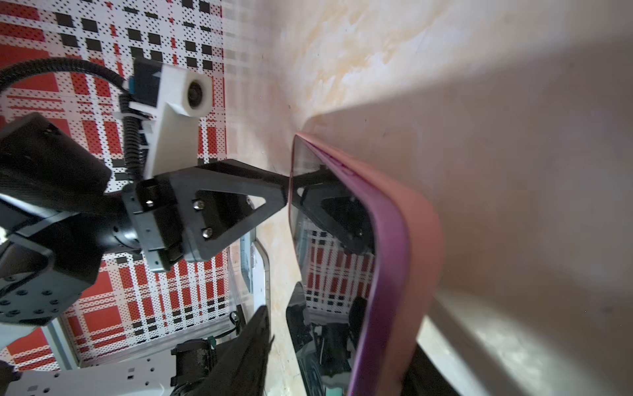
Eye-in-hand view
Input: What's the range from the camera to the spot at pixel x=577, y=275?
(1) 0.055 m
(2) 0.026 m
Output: (1)
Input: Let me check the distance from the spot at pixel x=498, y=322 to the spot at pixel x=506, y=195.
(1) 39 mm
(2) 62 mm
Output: (1)
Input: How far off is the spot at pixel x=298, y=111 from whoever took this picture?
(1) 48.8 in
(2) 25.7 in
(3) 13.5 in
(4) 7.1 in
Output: (4)
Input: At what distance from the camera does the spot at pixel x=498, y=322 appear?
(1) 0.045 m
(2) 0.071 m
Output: (2)
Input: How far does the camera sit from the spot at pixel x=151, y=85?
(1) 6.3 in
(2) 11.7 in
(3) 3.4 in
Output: (1)
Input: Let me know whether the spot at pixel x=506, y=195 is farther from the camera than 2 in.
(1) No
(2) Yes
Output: (2)
